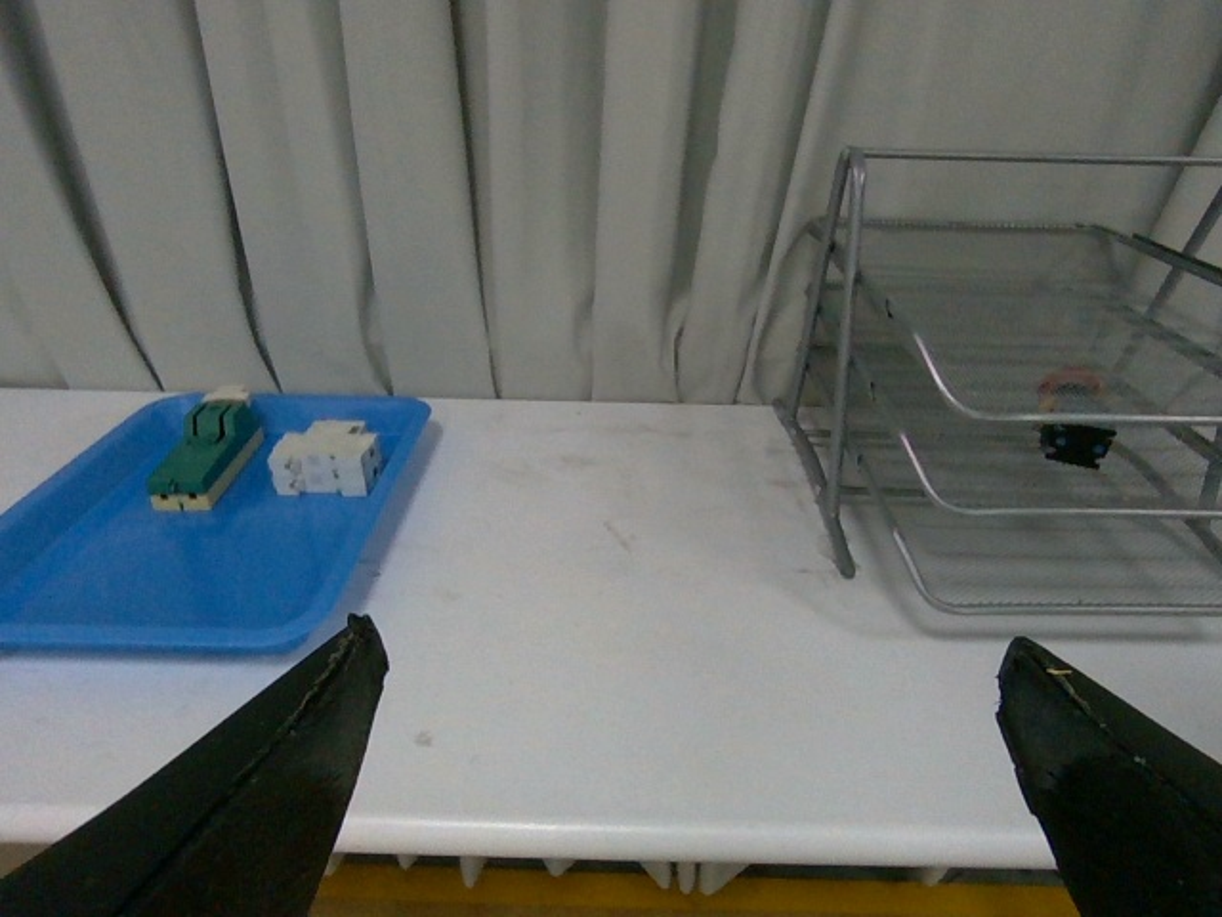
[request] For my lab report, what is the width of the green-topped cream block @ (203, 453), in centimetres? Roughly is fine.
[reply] 5 centimetres
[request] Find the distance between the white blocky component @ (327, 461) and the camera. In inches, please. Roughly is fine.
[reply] 23 inches
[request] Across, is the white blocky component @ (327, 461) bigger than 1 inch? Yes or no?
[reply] yes
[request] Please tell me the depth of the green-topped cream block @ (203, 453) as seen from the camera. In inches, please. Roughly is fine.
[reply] 24 inches
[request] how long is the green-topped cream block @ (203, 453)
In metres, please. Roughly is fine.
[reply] 0.11 metres
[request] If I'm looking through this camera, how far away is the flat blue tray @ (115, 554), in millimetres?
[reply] 544 millimetres
